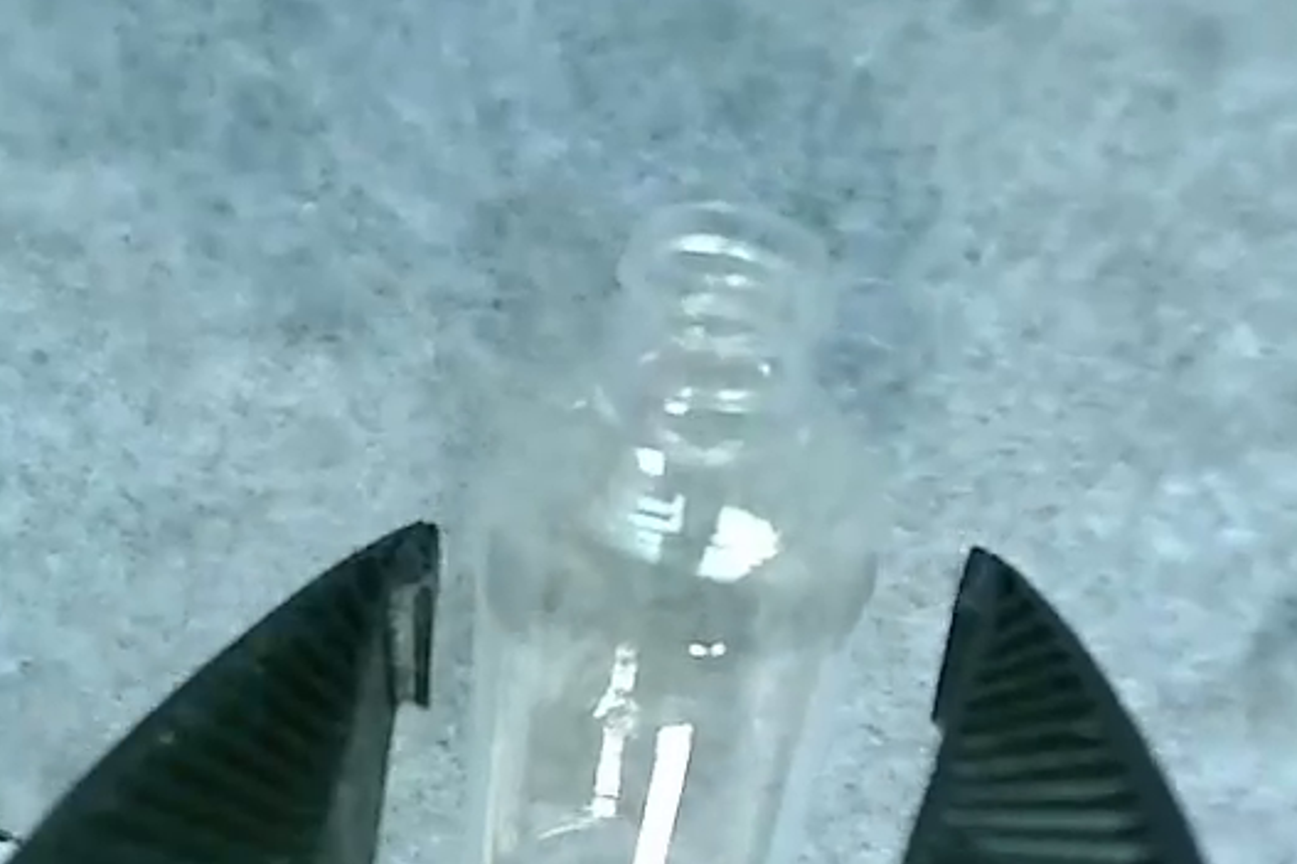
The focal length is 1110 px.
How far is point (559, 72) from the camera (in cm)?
11.5
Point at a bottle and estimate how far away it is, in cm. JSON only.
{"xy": [675, 577], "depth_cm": 13.4}
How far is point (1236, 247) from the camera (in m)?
0.11
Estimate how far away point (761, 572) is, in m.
0.13
